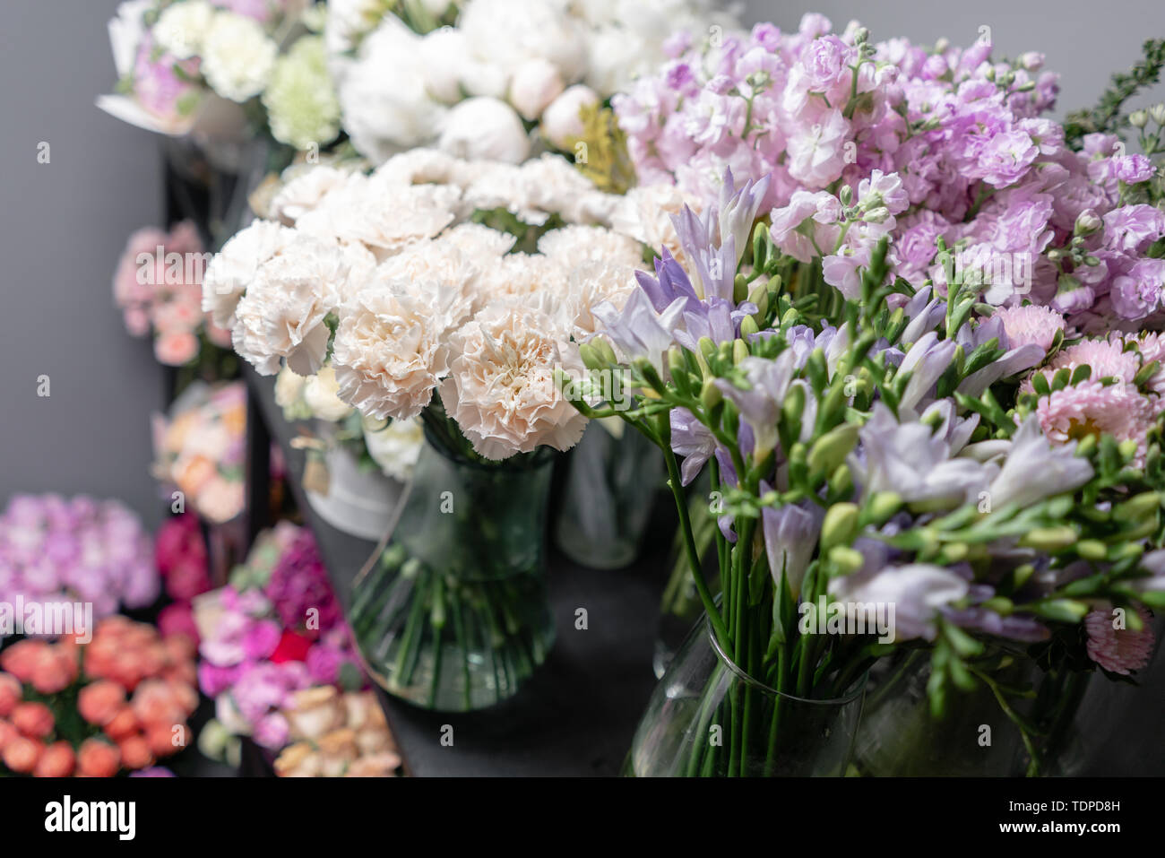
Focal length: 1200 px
The distance of pixel (694, 230) from the cream carnation seen at (511, 384) is about 12.2 cm.
The distance of pixel (742, 104) from the fluted glass vase seen at (461, 585) is about 35.7 cm.
The distance of pixel (1119, 463) from pixel (883, 589) is about 11.9 cm.
Of the fluted glass vase seen at (461, 585) and the cream carnation seen at (511, 384), the one with the larger depth is the fluted glass vase.
From the look of it, pixel (883, 589) is 47.9 cm from the camera.
